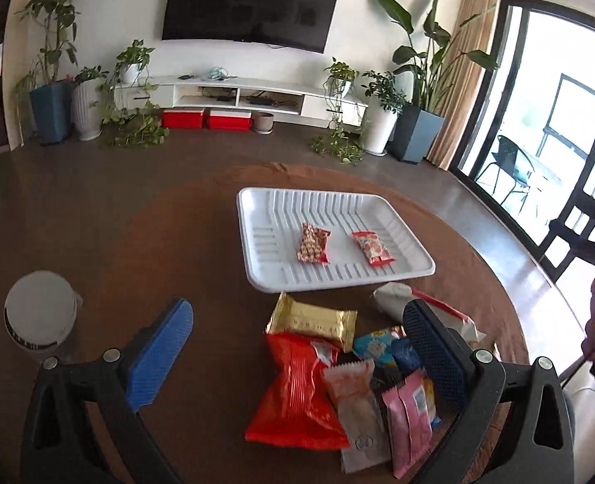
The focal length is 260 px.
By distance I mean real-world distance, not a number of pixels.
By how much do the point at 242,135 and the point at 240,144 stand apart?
0.798ft

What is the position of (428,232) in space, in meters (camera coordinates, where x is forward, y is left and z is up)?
(0.545, -0.307, 0.020)

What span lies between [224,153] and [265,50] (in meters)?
1.09

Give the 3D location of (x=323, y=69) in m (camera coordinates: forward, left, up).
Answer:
(2.115, -0.250, 1.698)

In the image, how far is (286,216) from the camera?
48.1cm

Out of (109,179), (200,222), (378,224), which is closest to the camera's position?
(200,222)

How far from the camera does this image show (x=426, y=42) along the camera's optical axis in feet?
6.53

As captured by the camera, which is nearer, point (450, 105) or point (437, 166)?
point (450, 105)

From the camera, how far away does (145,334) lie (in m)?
0.07

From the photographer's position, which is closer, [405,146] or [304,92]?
[304,92]

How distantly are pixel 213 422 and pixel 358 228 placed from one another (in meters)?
0.41

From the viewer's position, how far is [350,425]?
7.69 inches

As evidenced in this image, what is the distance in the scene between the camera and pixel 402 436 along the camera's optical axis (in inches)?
6.72

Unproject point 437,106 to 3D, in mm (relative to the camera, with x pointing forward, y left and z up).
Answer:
(2444, -1696, 1623)

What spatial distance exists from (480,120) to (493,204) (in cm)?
111.1

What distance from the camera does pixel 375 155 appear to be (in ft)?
8.56

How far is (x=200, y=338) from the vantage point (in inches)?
10.74

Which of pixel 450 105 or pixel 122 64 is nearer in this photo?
pixel 122 64

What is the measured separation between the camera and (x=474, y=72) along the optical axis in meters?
1.97

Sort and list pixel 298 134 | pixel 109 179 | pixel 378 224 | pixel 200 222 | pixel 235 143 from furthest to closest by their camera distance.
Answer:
pixel 298 134, pixel 235 143, pixel 109 179, pixel 378 224, pixel 200 222

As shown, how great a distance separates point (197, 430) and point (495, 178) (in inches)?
137.17

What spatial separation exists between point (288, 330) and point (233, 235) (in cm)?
20.2

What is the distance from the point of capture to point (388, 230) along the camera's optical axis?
1.608 ft
